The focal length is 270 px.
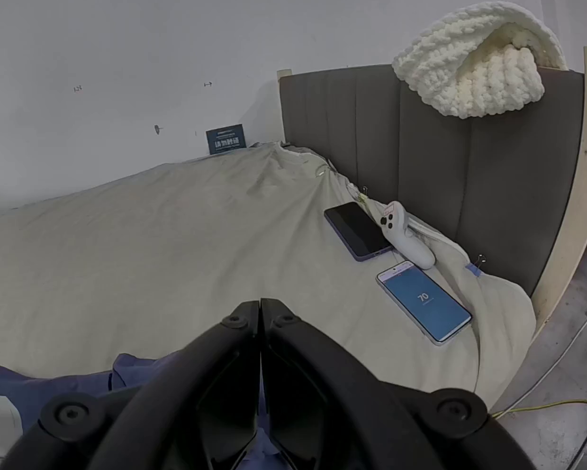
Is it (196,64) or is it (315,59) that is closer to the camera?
(196,64)

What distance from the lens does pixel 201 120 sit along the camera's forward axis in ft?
3.599

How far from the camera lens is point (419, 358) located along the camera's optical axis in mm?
289

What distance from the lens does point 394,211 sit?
1.444 feet

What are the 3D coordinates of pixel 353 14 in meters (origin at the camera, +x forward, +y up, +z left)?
(1.073, 1.130, -0.354)

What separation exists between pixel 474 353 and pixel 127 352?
18.06 inches

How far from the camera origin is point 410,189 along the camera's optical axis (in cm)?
48.6

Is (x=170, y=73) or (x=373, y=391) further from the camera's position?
(x=170, y=73)

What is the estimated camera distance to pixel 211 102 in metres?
1.073

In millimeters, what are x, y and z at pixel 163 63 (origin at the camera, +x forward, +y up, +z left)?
(905, 727, 562)

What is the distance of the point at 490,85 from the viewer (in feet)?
0.702

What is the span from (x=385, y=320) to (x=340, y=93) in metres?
0.540

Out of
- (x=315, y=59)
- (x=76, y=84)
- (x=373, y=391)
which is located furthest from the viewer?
(x=315, y=59)

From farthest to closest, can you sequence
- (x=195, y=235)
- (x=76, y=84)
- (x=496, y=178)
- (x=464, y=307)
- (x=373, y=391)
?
1. (x=76, y=84)
2. (x=195, y=235)
3. (x=464, y=307)
4. (x=496, y=178)
5. (x=373, y=391)

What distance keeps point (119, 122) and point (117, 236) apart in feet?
2.343

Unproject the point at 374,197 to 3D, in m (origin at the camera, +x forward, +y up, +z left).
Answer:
(0.619, 0.085, -0.192)

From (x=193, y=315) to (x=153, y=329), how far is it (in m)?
0.067

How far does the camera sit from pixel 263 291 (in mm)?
417

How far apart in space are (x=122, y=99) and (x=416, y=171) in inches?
46.29

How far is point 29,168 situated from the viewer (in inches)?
33.61

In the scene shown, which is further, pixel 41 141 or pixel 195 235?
pixel 41 141

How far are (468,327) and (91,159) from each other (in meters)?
1.423

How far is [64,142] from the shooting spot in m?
0.884
